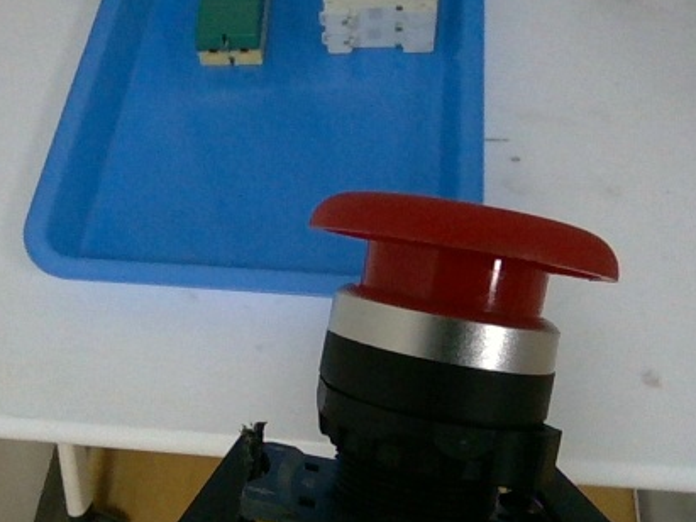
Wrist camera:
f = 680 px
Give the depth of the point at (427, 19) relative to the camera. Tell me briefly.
448 millimetres.
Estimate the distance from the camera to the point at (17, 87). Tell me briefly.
I'd estimate 482 millimetres.
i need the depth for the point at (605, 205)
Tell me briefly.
Roughly 411 millimetres.
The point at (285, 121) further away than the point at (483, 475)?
Yes.
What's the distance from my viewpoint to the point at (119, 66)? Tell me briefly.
Somewhere near 465 millimetres.
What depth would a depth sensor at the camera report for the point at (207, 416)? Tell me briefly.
I'd estimate 361 millimetres.
